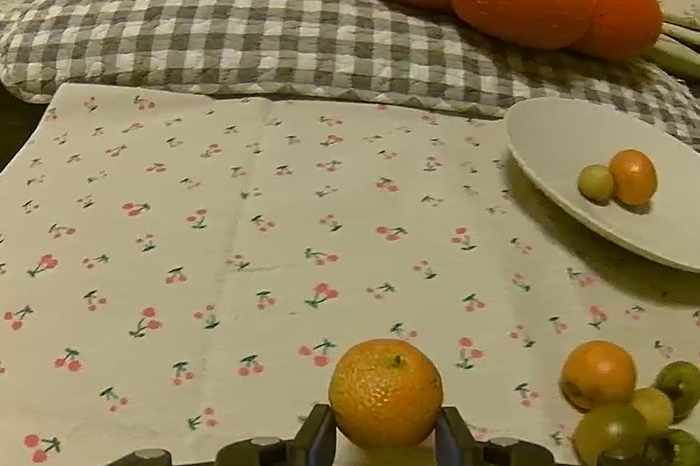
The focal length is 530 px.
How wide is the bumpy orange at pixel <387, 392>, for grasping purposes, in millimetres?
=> 33 mm
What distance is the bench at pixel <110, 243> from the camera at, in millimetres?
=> 257 mm
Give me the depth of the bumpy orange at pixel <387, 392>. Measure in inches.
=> 5.6 in
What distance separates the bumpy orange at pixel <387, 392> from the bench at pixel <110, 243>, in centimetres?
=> 19.5 cm
